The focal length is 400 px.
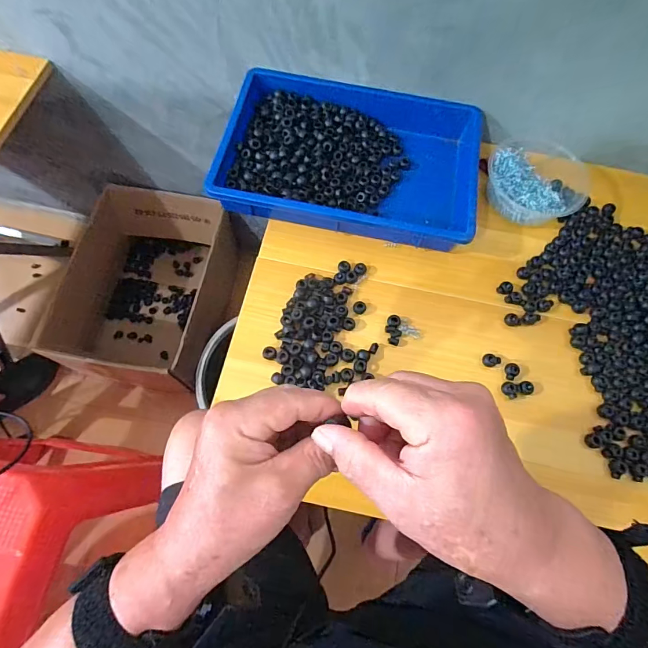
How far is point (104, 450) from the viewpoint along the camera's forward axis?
0.917 m

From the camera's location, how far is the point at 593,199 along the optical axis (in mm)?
605

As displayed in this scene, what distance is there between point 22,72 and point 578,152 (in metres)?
0.925

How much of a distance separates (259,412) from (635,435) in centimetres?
49.5

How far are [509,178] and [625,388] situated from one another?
323 millimetres

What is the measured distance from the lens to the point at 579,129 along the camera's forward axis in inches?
22.65

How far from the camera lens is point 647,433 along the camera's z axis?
1.575 feet

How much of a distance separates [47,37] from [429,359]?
784 mm

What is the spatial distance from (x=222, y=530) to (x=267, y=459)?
0.133 feet

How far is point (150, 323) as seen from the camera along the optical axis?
1.054 metres

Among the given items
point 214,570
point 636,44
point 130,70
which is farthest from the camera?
point 130,70

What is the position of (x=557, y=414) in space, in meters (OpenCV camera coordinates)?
(0.290, 0.112, 0.491)

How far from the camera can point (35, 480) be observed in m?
0.496

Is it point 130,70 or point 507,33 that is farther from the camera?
point 130,70

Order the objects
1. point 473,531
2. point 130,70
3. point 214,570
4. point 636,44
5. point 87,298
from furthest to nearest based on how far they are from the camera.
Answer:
point 87,298
point 130,70
point 636,44
point 214,570
point 473,531

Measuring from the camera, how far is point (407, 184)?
598 mm

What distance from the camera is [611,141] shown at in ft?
1.933

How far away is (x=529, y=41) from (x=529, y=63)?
0.026m

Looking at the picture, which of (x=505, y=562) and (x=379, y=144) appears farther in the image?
(x=379, y=144)

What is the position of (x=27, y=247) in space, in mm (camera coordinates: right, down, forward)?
(-664, -172, 887)

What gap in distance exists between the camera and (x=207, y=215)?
1.001m

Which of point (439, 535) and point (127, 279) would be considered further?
point (127, 279)

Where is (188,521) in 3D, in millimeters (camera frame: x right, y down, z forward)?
(-72, 105, 210)
